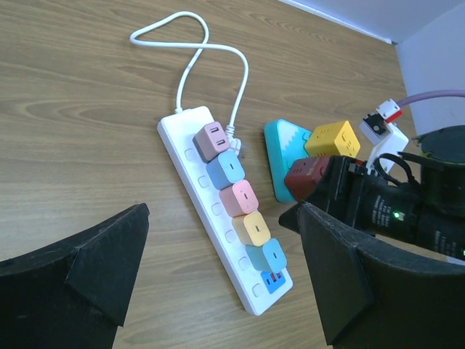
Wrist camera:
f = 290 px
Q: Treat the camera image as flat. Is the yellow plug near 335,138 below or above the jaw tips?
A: In the camera image, the yellow plug near 335,138 is above the jaw tips.
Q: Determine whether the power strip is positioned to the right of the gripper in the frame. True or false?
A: False.
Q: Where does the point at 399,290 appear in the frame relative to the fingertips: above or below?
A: The point at 399,290 appears below the fingertips in the frame.
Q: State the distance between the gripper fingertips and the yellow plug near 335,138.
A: Around 34.2 cm to the yellow plug near 335,138.
